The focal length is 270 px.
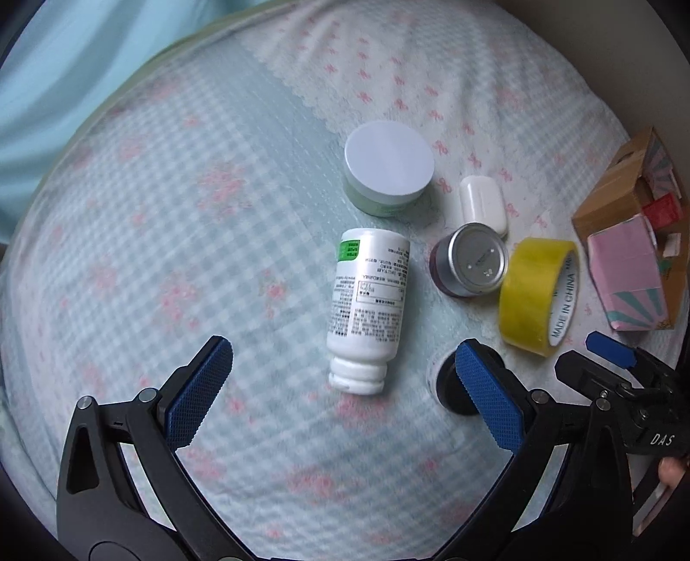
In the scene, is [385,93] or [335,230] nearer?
[335,230]

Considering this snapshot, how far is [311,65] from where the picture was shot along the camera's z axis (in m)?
0.240

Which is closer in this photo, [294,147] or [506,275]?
[506,275]

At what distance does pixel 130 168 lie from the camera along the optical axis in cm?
21.2

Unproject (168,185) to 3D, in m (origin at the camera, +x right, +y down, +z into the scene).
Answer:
(-0.173, -0.077, 0.209)

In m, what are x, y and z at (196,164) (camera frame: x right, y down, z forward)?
(-0.143, -0.096, 0.214)

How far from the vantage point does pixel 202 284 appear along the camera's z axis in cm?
19.5

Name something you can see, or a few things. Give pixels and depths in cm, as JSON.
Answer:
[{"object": "bedspread", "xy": [173, 216], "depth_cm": 20.4}, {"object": "white pill bottle", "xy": [369, 307], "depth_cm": 15.7}, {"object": "pale green cream jar", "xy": [388, 166], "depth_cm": 17.8}, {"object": "silver-lidded dark jar", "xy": [470, 261], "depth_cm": 17.3}, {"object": "small white case", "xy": [483, 203], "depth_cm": 20.1}]

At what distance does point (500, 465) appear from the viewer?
17.1 centimetres

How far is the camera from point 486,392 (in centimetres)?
7.9

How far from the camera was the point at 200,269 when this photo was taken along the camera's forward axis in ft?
0.648

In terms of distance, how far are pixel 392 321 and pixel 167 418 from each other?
0.135m

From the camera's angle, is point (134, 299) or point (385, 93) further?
point (385, 93)

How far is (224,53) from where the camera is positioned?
0.239 metres

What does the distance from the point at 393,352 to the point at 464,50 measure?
0.397 metres

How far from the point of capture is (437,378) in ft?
0.532

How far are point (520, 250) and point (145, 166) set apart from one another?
36.5 centimetres

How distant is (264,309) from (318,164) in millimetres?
128
